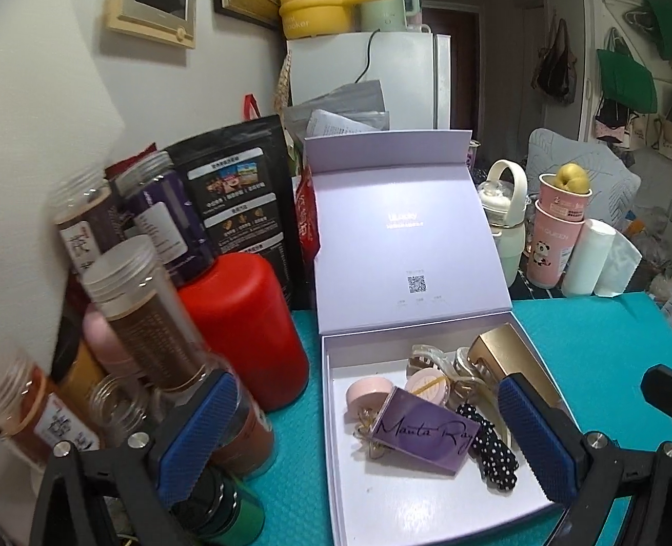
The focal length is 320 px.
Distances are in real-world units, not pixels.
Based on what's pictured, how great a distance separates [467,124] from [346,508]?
4049 mm

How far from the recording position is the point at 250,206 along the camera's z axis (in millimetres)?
341

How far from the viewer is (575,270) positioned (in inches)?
15.57

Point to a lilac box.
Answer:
(338,499)

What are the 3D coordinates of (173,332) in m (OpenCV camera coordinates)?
(-0.112, 0.040, 0.194)

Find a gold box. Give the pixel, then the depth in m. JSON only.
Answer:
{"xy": [512, 363], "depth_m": 0.255}

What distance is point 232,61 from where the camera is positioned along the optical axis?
62.4 cm

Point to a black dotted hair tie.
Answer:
(492,447)

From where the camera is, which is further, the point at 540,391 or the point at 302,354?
the point at 302,354

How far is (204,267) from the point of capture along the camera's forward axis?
0.278 meters

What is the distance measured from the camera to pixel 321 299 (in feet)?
1.138

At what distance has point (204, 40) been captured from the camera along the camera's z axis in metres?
0.487

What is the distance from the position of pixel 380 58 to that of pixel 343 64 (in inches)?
4.50

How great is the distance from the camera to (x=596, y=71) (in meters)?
1.045

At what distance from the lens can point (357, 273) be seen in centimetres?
35.5

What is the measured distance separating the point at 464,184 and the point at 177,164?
360 mm

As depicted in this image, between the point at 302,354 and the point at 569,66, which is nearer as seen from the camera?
the point at 302,354

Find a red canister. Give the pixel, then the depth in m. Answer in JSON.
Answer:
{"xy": [245, 329], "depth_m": 0.259}

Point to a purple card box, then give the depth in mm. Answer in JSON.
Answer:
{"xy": [422, 434], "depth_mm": 239}

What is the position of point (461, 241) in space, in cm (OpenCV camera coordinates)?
(15.3, -3.9, 36.2)

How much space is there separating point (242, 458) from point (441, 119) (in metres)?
1.031

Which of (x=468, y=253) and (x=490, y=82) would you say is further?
(x=490, y=82)
